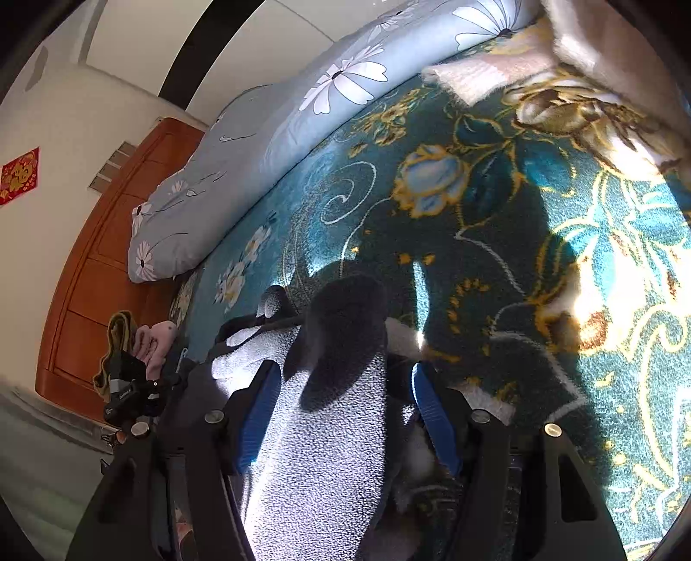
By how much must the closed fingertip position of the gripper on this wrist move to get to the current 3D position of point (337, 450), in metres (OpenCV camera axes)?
(-0.004, 0.031, -0.027)

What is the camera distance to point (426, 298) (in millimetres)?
150

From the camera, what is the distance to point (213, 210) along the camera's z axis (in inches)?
24.52

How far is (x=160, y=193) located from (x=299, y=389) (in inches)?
46.64

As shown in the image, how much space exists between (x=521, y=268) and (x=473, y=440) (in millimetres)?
89

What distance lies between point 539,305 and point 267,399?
0.127 meters

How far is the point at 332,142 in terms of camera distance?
36.1 centimetres

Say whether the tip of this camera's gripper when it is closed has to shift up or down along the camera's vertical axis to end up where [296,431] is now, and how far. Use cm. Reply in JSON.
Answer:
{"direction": "down", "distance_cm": 2.7}

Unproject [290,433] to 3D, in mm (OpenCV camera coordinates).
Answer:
(-26, 65, 112)

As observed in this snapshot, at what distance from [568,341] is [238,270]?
1.531 feet

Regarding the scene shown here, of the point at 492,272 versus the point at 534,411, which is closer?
the point at 534,411

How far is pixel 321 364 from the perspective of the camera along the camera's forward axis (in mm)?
129

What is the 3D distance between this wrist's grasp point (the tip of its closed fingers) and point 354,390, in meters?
0.014

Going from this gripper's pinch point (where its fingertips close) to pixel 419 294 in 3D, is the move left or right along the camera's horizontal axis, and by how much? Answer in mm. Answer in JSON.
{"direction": "right", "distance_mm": 44}

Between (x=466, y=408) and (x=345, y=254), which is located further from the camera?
(x=345, y=254)

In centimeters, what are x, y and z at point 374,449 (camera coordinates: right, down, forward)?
(1.3, 6.6, 10.0)

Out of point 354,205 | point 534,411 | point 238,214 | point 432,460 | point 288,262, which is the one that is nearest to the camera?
point 534,411

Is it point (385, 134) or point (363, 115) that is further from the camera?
point (363, 115)

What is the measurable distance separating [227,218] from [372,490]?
0.628 meters

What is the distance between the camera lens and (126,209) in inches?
37.26

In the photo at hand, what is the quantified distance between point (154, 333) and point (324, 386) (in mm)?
579

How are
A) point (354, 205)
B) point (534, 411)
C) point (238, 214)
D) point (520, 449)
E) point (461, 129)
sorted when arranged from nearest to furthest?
point (520, 449) < point (534, 411) < point (461, 129) < point (354, 205) < point (238, 214)

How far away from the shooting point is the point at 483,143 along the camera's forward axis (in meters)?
0.153

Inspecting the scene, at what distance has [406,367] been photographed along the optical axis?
129 mm

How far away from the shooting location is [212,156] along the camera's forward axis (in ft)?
2.901

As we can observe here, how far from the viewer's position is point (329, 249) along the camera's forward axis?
248mm

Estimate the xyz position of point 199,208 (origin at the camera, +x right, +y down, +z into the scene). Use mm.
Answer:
(-498, -305, 781)
